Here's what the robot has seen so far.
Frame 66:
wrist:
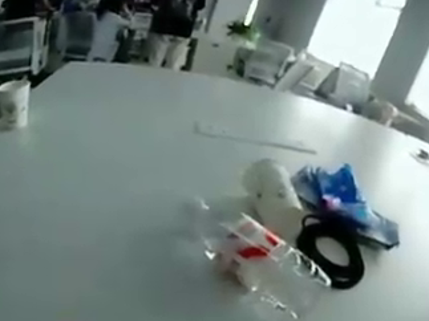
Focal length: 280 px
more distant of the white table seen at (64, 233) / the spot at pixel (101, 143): the spot at pixel (101, 143)
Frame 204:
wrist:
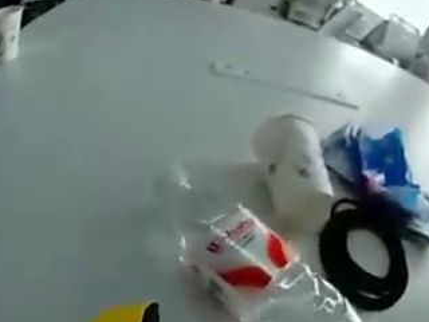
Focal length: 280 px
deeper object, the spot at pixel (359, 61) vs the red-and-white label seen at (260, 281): the spot at pixel (359, 61)
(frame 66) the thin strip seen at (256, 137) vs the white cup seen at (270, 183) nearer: the white cup
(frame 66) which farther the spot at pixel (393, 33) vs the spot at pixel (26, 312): the spot at pixel (393, 33)
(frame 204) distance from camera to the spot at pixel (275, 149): 25.0 cm
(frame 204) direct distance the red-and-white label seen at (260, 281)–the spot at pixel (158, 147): 18.8 cm
